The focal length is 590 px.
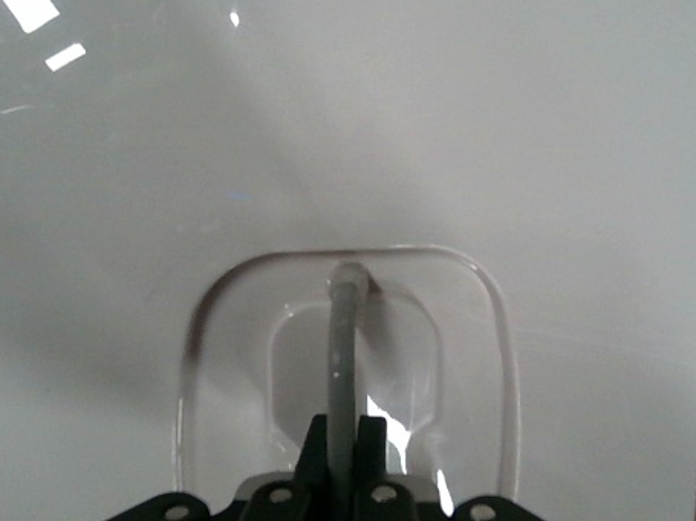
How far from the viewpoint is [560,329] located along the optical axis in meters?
0.176

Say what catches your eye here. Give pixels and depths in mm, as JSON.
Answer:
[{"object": "handle", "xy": [341, 349], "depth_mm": 154}]

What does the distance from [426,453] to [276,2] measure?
13.5 cm

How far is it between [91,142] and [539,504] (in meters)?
0.166

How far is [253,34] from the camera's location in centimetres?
15.4

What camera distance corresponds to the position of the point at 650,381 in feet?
0.584

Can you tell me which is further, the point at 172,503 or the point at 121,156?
the point at 121,156

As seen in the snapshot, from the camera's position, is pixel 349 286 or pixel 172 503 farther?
pixel 349 286

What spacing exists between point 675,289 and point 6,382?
0.630 feet

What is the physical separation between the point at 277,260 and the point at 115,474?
74mm

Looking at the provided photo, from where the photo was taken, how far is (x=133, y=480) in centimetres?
16.9

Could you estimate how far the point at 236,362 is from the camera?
173mm

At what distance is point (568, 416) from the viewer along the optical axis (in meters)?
0.180

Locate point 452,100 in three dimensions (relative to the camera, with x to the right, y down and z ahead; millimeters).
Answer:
(29, -44, 162)

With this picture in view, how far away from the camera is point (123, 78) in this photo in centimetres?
15.5

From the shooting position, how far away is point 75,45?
152 millimetres

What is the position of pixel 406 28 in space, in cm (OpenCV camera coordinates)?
(1.6, -6.2, 15.6)

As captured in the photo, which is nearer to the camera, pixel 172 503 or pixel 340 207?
pixel 172 503
